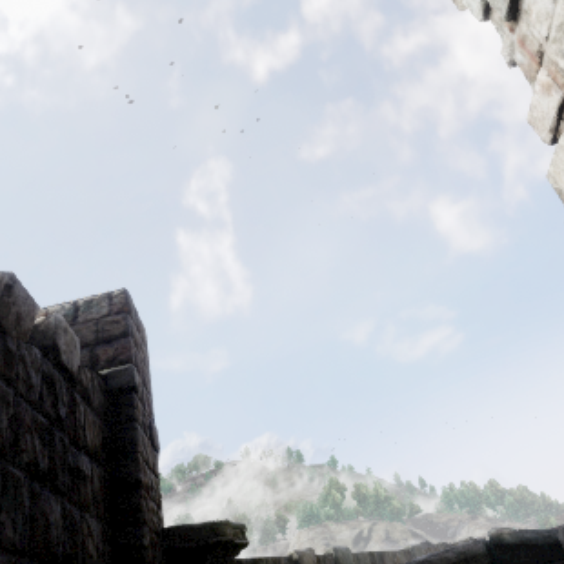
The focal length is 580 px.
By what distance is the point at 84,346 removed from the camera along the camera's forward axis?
7.12 metres

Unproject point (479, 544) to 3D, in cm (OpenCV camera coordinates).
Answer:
(142, 183, 476)

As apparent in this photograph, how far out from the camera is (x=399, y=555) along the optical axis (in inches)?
617

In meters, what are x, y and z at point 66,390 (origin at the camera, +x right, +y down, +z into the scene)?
(-1.91, 0.89, 5.28)

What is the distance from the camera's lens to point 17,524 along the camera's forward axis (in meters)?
3.90

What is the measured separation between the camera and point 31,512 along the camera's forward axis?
164 inches

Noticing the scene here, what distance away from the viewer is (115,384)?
680cm

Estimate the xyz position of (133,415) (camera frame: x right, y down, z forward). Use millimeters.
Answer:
(-1660, 1390, 6739)

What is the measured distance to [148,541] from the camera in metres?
6.36

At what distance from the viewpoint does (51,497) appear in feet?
15.0

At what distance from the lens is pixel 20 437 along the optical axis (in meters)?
4.13

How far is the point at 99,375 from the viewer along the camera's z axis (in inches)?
257
